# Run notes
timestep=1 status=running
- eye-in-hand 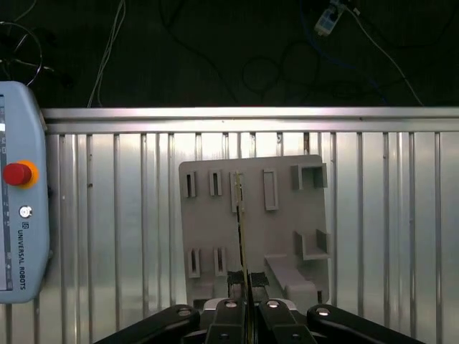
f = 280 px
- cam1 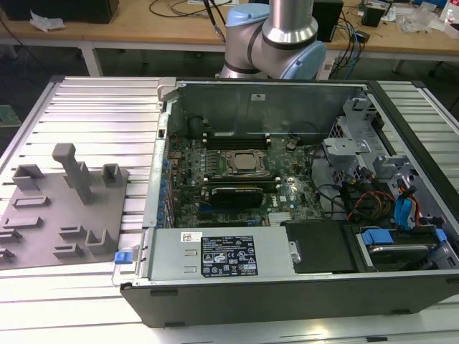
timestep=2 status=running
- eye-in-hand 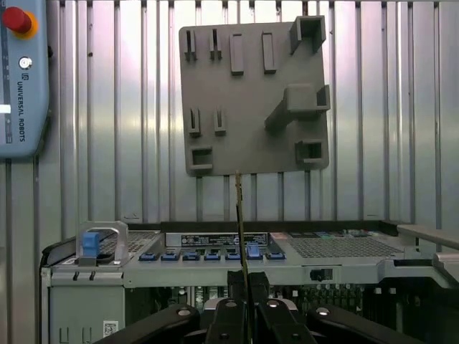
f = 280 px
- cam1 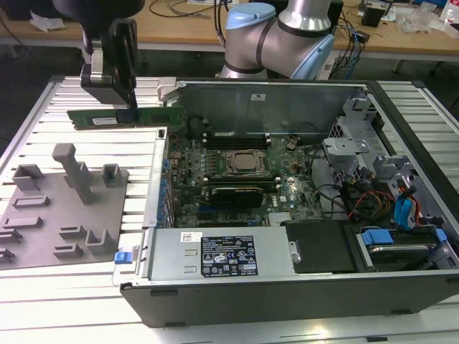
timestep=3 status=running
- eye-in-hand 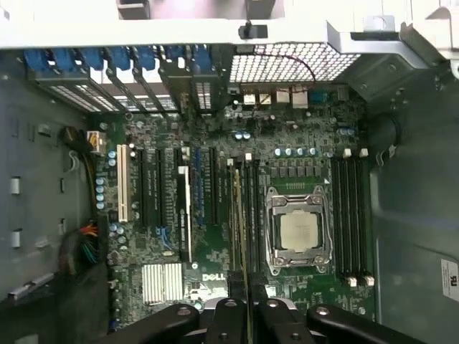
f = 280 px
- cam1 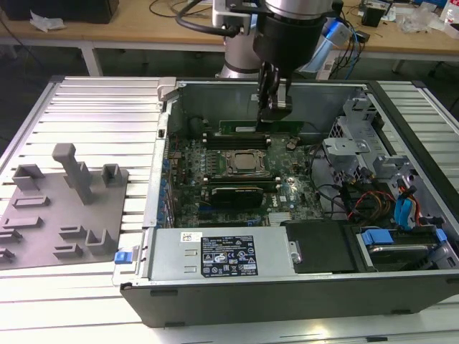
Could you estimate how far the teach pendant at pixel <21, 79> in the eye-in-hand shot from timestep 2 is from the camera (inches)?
Approx. 14.6 inches.
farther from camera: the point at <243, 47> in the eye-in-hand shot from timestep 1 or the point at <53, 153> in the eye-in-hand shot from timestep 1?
The point at <243, 47> in the eye-in-hand shot from timestep 1.
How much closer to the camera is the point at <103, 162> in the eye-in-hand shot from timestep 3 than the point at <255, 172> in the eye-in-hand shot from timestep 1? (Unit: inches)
3.2 inches.
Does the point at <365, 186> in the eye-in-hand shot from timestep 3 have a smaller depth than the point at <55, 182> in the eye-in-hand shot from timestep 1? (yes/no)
Yes.
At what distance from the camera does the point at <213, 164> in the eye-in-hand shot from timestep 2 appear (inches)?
Approx. 16.0 inches.
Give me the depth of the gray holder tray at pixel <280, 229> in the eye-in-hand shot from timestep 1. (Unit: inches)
Approx. 16.1 inches.
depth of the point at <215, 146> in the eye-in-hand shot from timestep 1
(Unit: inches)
Approx. 16.4 inches.
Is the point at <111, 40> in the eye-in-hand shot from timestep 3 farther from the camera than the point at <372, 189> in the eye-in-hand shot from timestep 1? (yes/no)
No.
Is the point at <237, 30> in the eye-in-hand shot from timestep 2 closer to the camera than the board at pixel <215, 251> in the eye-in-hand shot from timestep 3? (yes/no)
No.
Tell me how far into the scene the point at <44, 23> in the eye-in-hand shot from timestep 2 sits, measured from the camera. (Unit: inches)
Approx. 14.8 inches.
